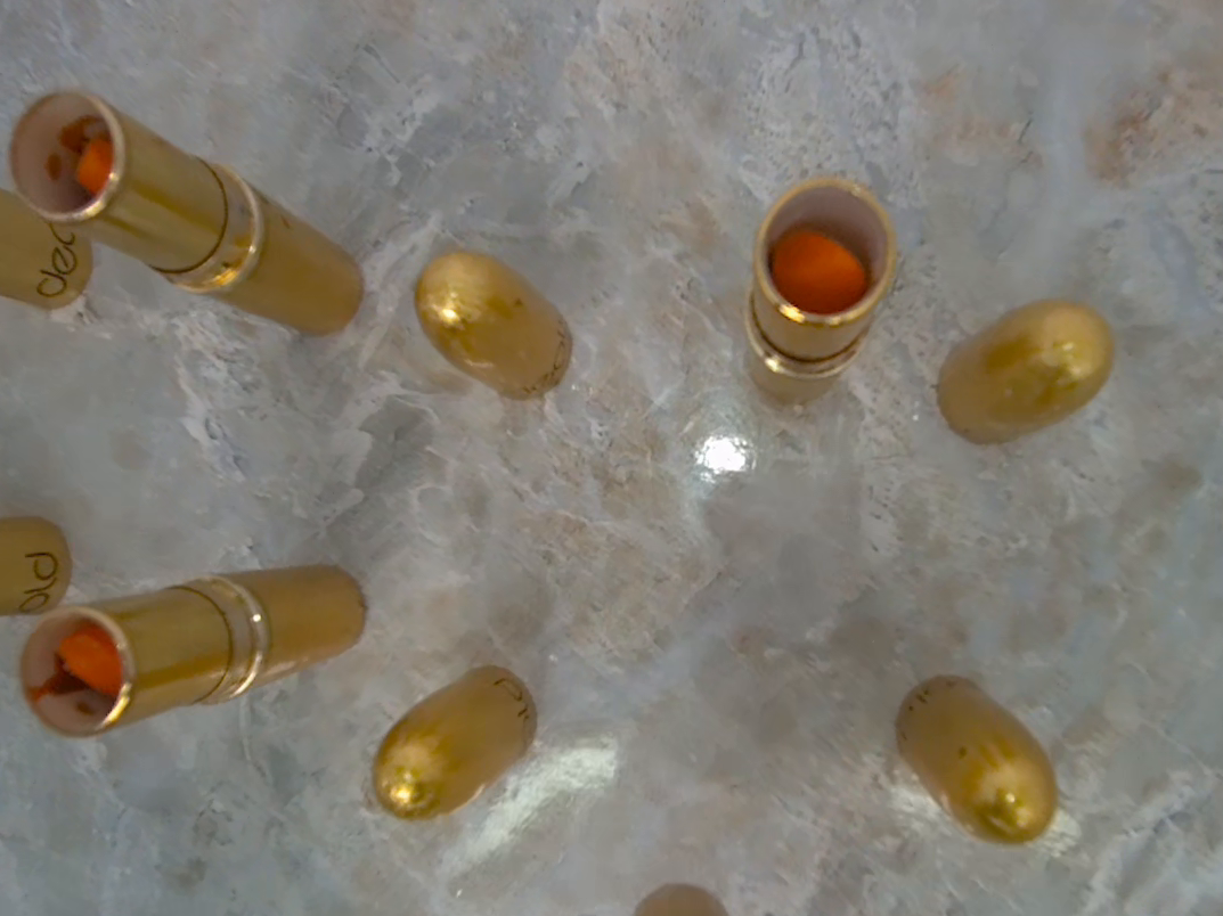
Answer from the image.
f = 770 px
the lipstick tube @ column 174, row 207 measured width (mm) = 17
sensor-to-lipstick tube @ column 174, row 207 distance (mm) = 110
